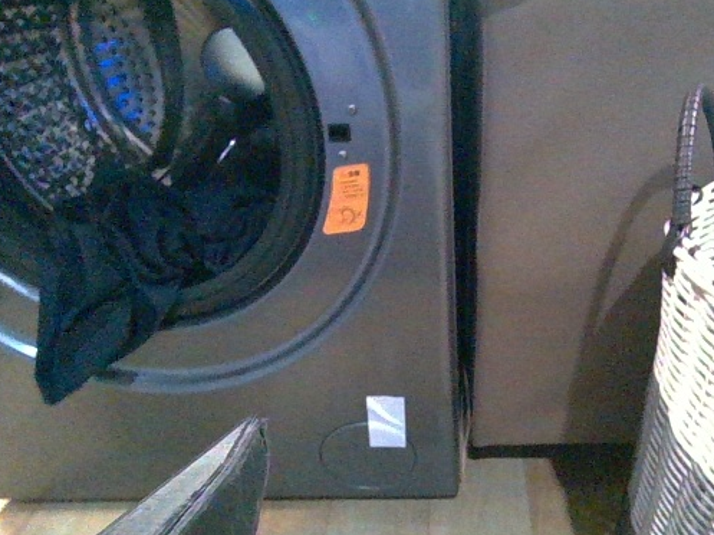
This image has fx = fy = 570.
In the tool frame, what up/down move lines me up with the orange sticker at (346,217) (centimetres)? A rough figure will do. Down by 9 cm
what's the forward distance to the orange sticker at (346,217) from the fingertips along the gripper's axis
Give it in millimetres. About 309 mm
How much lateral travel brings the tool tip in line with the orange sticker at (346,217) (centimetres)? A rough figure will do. Left by 8 cm
